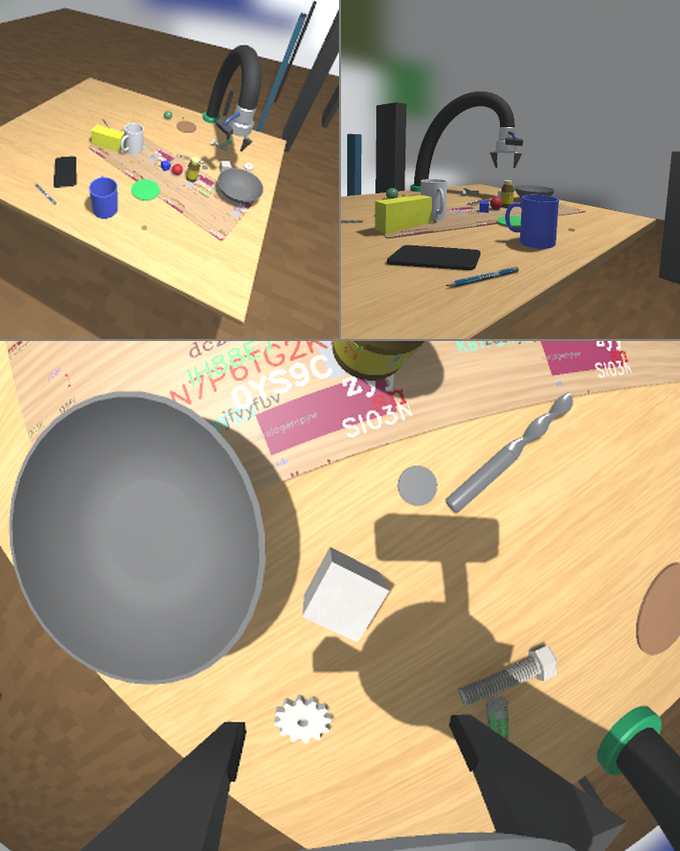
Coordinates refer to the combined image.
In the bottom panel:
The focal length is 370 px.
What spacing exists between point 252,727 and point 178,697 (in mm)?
64

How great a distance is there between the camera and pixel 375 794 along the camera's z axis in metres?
0.314

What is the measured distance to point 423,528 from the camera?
228 mm

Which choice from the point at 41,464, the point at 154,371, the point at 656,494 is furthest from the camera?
the point at 656,494

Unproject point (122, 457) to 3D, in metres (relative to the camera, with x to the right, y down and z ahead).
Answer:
(-0.132, -0.084, 0.187)

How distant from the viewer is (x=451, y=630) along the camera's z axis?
0.255m

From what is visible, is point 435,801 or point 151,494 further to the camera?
point 435,801

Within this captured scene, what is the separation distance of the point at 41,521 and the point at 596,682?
464 mm

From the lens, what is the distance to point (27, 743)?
54.58 inches

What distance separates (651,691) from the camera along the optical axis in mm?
303

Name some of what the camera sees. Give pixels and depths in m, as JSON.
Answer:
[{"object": "bolt", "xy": [514, 675], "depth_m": 0.255}, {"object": "gear", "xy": [302, 711], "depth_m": 0.264}, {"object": "cube", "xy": [343, 595], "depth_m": 0.202}, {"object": "bowl", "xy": [137, 539], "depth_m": 0.211}, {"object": "coin", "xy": [417, 486], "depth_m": 0.216}, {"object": "battery", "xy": [497, 715], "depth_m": 0.266}]

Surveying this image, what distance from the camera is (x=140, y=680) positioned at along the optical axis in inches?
7.68

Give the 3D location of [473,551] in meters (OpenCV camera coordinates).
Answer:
(0.090, -0.030, 0.235)

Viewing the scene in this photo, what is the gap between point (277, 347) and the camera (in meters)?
0.180

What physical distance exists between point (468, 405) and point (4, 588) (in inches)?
67.55

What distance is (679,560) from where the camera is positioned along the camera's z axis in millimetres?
248

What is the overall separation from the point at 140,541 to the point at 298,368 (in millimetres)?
145

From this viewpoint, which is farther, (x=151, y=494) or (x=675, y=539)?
(x=675, y=539)
